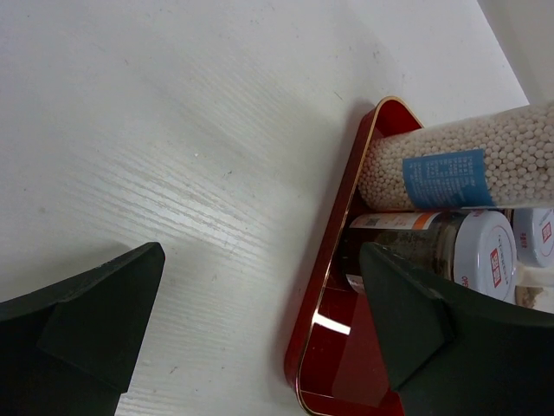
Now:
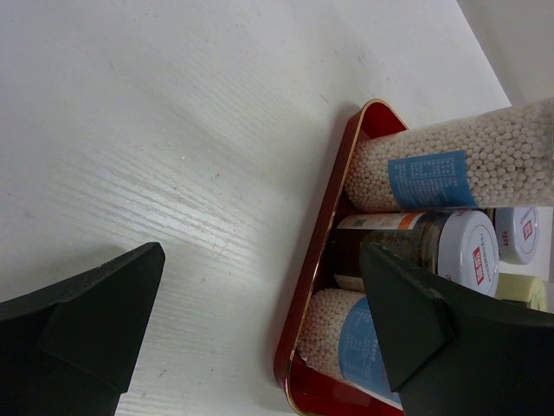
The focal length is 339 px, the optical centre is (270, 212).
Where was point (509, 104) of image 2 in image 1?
[527, 102]
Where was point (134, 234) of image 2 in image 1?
[147, 231]
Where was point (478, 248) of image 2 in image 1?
[495, 249]
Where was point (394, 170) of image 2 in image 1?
[409, 169]
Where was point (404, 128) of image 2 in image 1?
[419, 126]
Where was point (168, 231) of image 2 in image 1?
[180, 228]
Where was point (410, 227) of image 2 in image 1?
[425, 227]
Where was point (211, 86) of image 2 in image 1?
[225, 82]
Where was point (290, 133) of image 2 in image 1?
[303, 130]
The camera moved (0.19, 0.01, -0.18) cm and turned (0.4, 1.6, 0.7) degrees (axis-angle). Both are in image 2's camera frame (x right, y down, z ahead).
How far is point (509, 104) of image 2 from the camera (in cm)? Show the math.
Match in image 1: (527, 102)
Lens distortion: small
With the camera's turn undone = (527, 102) rotated by (-0.4, -1.6, -0.7) degrees = (511, 104)
Shift in x = 511 − 509 = 2 px, too small to triangulate
Depth ≈ 54.8 cm
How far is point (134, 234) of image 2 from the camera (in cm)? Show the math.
Match in image 1: (147, 231)
Lens distortion: small
With the camera's turn undone = (147, 231) rotated by (-0.4, -1.6, -0.7) degrees = (136, 235)
Shift in x = 136 − 134 = 2 px, too small to triangulate
Depth ≈ 16.8 cm
